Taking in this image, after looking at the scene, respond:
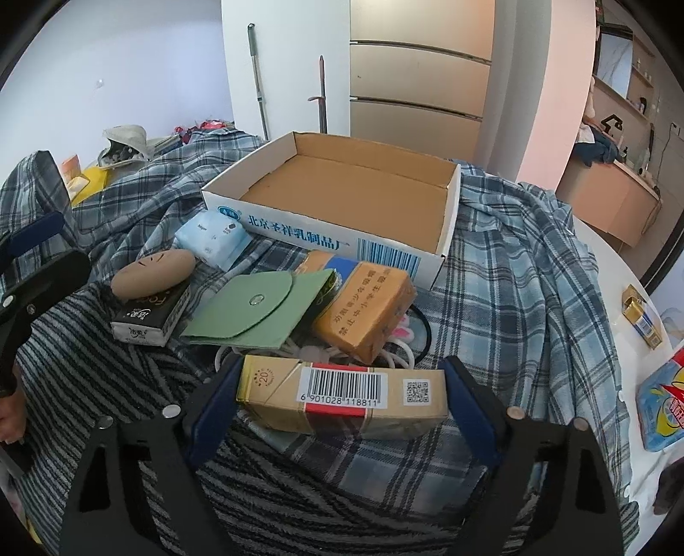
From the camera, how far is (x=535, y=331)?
16.0 cm

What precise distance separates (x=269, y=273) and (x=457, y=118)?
991 millimetres

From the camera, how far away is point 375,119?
883mm

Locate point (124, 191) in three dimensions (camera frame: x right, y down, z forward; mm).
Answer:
(-302, -131, 256)

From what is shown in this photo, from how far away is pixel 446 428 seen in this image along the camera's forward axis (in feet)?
0.439

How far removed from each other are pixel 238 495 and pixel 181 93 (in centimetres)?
334.1

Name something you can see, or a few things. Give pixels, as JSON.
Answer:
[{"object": "round white table", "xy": [599, 244]}, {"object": "black hair tie", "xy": [421, 338]}]

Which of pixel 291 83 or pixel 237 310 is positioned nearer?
pixel 237 310

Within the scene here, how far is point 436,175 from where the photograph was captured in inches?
11.75

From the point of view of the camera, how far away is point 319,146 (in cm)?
33.6

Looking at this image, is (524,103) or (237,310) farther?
(524,103)

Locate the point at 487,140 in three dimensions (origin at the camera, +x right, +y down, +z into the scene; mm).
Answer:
(864, -858, 1199)

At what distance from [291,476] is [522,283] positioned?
0.780 ft

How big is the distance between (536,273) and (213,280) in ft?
0.956

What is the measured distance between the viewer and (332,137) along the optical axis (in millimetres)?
320

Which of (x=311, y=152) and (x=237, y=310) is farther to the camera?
(x=311, y=152)

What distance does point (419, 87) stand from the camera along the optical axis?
2.414 ft

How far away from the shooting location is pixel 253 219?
0.228 meters
